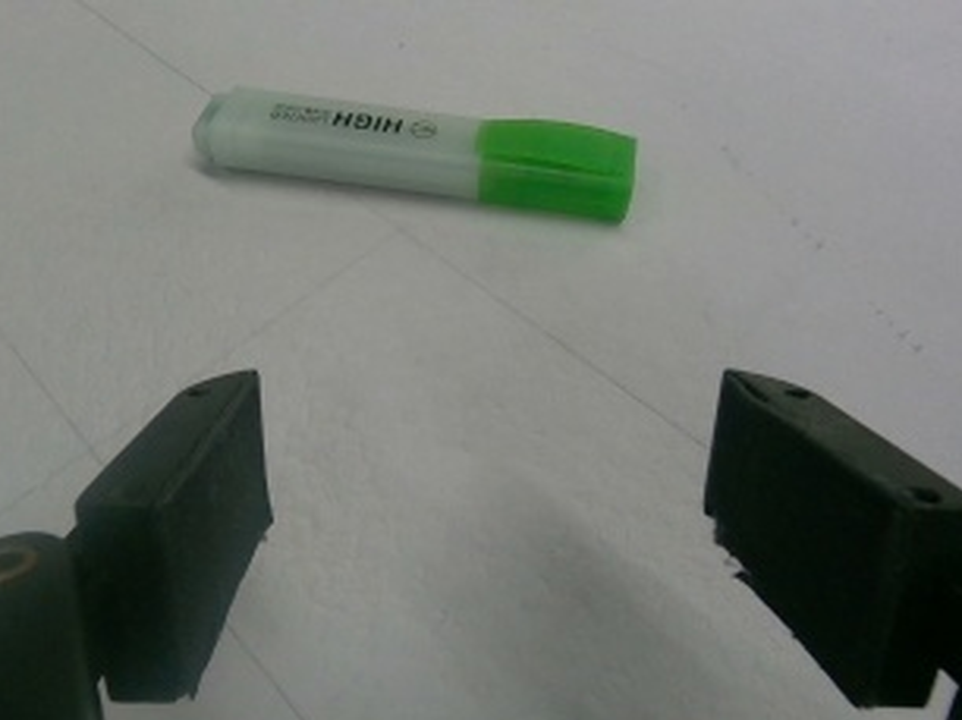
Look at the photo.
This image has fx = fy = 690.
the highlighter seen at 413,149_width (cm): 2.2
